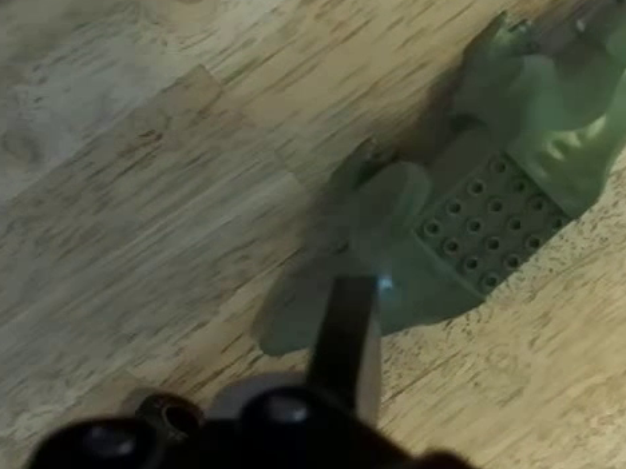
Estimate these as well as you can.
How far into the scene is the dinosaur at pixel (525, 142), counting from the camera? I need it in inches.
approx. 9.6 inches

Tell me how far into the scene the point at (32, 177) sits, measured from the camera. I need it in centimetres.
approx. 29.6 centimetres

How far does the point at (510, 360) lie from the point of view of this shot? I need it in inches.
approx. 13.2 inches

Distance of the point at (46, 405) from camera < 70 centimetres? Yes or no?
yes

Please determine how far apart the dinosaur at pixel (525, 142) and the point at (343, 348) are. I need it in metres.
approx. 0.129 metres

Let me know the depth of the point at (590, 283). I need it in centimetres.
approx. 32.5 centimetres

